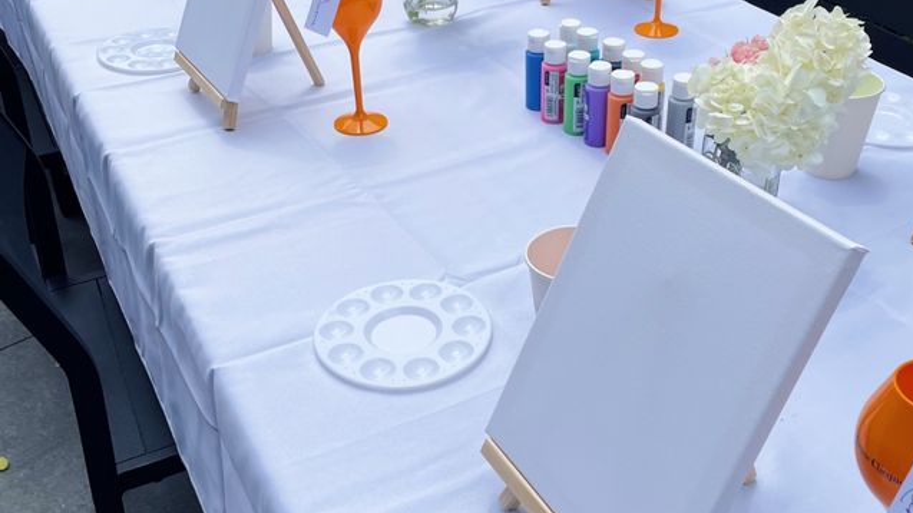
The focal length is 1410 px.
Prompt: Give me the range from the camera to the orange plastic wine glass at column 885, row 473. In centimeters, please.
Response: 91.5 centimeters

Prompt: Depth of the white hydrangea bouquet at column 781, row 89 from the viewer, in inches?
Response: 48.4 inches

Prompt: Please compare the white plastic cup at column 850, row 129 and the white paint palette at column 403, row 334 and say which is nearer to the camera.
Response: the white paint palette

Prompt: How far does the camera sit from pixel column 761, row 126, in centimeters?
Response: 124.0 centimeters

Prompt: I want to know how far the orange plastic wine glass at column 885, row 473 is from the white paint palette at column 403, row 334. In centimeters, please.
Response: 50.2 centimeters

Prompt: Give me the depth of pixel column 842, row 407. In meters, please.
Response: 1.194 meters

